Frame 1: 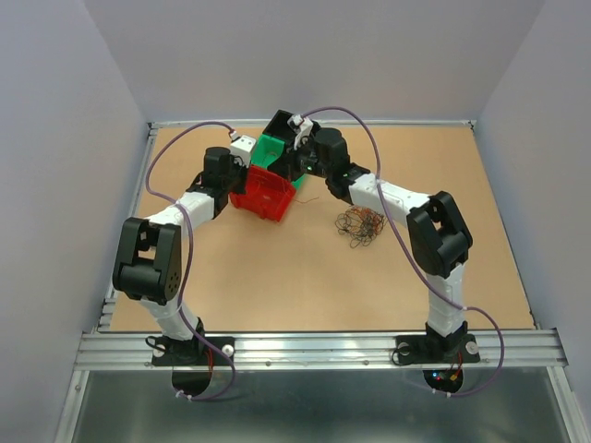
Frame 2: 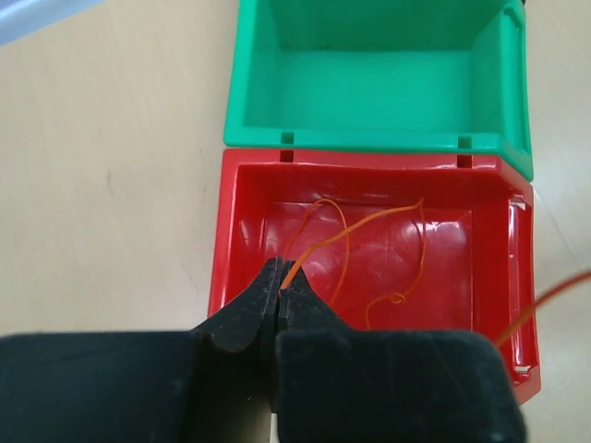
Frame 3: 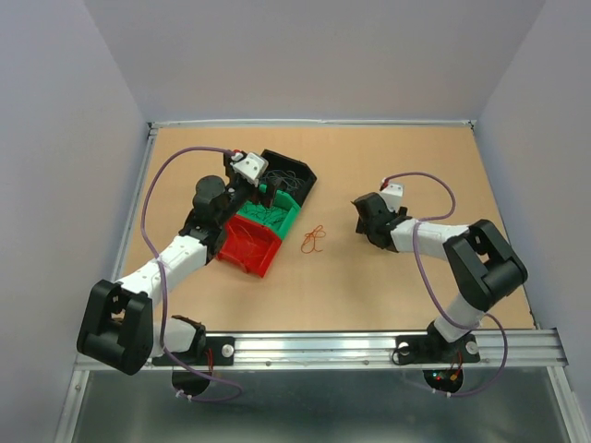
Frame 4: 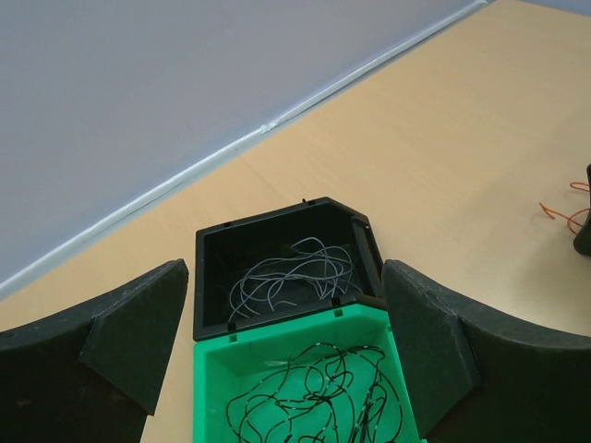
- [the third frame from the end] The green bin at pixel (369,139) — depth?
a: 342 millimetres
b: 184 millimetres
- b
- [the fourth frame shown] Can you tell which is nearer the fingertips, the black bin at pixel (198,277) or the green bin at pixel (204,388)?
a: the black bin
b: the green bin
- b
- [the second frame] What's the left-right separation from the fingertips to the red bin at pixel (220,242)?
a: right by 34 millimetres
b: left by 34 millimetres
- b
